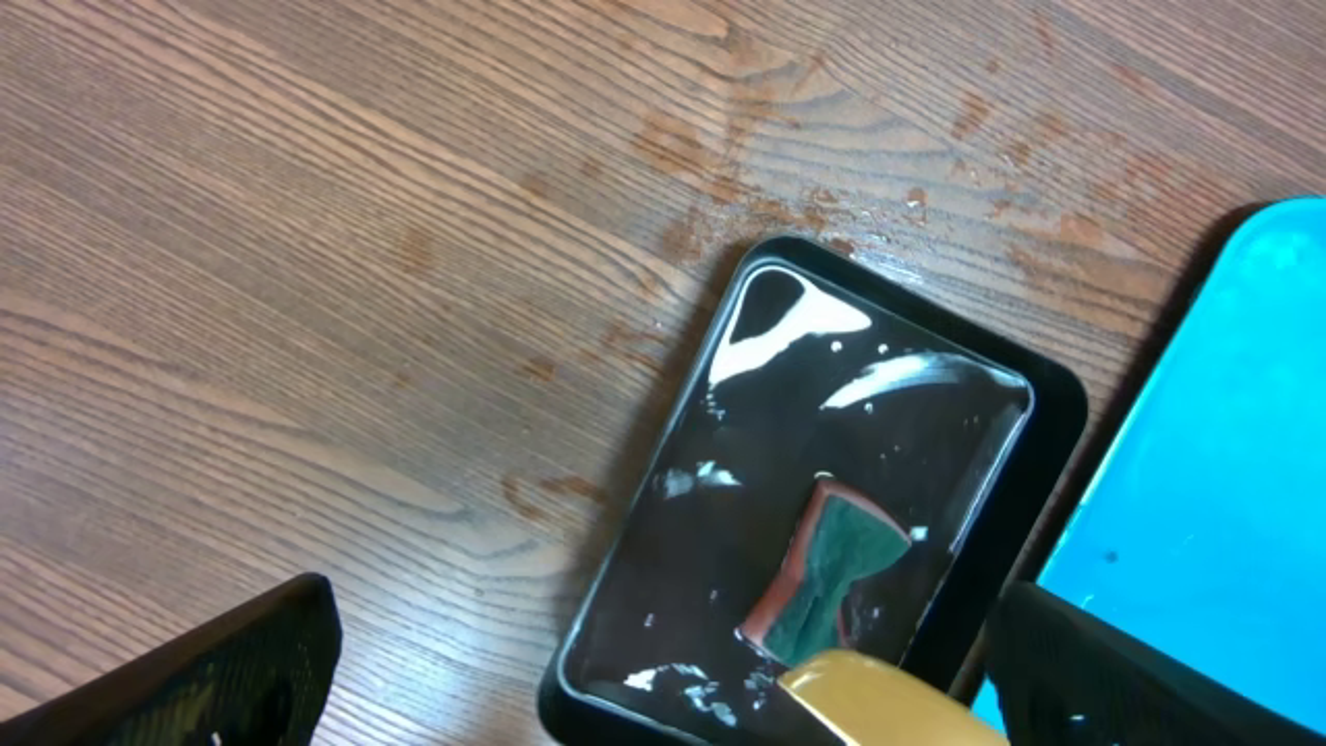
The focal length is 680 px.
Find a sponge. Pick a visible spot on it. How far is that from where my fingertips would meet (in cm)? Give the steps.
Where the fingertips would meet: at (659, 613), depth ≈ 9.5 cm
Sponge: at (850, 541), depth ≈ 35.9 cm
Forward = object depth − fingertip depth = 35.9 − 9.5 = 26.4 cm
Right of the fingertips ≈ 9.9 cm
Down from the fingertips ≈ 5.5 cm
Total distance = √(forward² + right² + down²) = √(26.4² + 9.9² + 5.5²) = 28.7 cm
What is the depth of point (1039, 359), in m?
0.34
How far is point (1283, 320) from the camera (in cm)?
36.1
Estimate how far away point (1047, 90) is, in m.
0.35
